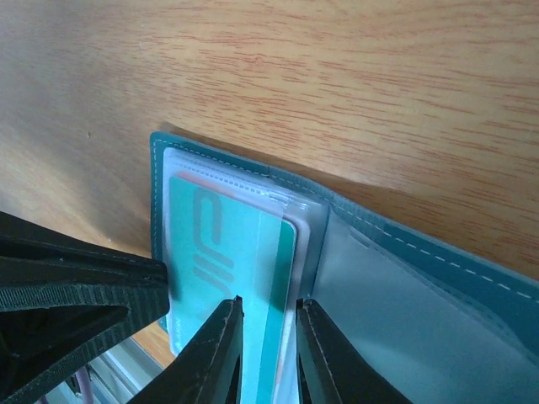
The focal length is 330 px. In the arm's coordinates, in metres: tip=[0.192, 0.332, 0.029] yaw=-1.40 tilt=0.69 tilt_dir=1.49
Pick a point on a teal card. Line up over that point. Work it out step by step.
Teal card: at (231, 247)
Spot straight below the gripper: (282, 306)
Gap right in the picture ≈ -0.020 m
Gap up in the picture ≈ 0.014 m
Picture right, in the arm's axes = (cos(yaw), sin(yaw)) = (cos(-1.40), sin(-1.40)) = (0.170, -0.985)
Picture up, in the arm's axes = (-sin(yaw), cos(yaw)) = (0.985, 0.170)
Move = gap right * picture right + gap up * picture up = -0.020 * (0.170, -0.985) + 0.014 * (0.985, 0.170) = (0.010, 0.022) m
New position = tip + move = (0.192, 0.332) + (0.010, 0.022) = (0.202, 0.354) m
Distance to move = sqrt(0.010^2 + 0.022^2) = 0.024 m
Already lined up (within 0.02 m)? 0.024 >= 0.02, so no
